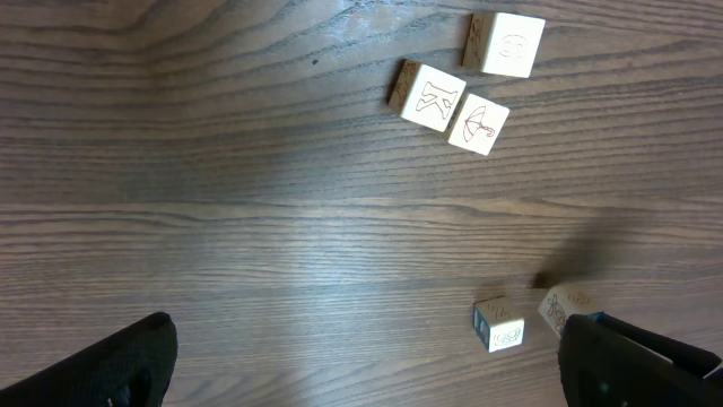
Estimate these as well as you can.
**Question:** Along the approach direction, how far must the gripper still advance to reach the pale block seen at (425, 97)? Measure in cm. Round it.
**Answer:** The gripper's remaining advance to be level with the pale block seen at (425, 97) is 13 cm.

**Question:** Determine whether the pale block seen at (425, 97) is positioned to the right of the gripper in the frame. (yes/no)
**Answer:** yes

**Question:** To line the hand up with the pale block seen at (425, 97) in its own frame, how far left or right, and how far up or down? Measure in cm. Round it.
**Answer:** The in-plane displacement from the gripper axis to the pale block seen at (425, 97) amounts to 3 cm to the right and 4 cm up.

